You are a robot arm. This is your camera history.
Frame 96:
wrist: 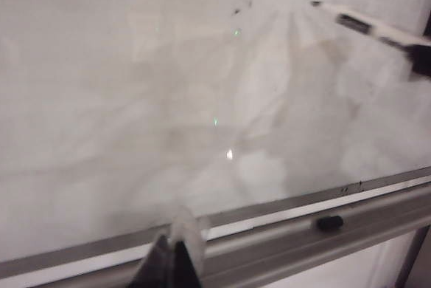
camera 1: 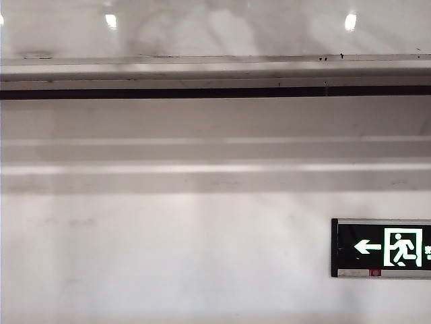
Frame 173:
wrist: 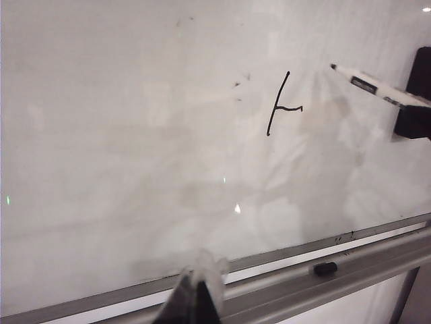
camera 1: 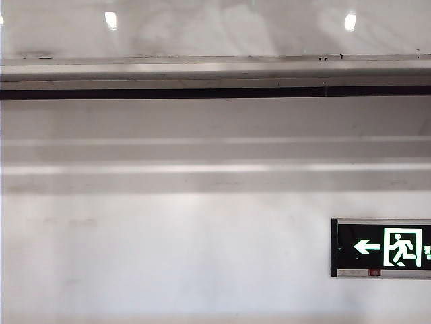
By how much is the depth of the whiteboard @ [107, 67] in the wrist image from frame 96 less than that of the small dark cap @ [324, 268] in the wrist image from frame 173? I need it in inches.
8.0

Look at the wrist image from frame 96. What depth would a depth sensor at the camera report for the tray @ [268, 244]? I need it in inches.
16.4

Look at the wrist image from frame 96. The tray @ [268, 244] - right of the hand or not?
Yes

